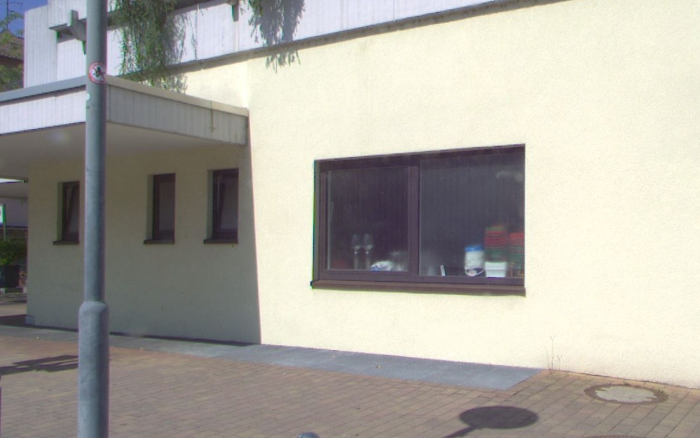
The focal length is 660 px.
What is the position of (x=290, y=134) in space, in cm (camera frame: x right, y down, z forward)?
(-76, -107, 898)

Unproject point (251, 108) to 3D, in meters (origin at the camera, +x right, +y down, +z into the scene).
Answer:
(-1.29, -1.46, 9.41)

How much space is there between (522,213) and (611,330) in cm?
155

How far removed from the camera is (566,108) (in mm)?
6592

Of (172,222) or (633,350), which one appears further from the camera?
(172,222)

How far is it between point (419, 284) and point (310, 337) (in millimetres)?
1720

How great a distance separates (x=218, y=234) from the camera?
32.4 ft

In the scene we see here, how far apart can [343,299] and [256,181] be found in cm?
212

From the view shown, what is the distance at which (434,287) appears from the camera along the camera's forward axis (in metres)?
7.43

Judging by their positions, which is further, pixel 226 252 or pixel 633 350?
pixel 226 252

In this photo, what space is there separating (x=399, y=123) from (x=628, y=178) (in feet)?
9.31

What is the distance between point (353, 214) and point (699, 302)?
19.3ft

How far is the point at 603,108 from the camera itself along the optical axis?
250 inches

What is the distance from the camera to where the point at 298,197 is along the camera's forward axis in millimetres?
8822

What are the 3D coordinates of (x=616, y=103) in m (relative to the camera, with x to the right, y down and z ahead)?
(2.65, -1.12, 6.26)

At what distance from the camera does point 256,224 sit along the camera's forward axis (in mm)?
9266

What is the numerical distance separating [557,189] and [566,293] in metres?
1.05

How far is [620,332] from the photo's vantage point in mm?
6124

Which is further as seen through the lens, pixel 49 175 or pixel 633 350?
pixel 49 175

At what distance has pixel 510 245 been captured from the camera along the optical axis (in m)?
7.12

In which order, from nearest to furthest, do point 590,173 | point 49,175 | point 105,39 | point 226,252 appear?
point 105,39 → point 590,173 → point 226,252 → point 49,175

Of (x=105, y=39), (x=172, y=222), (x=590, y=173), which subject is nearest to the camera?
(x=105, y=39)

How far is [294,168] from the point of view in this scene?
8931 mm
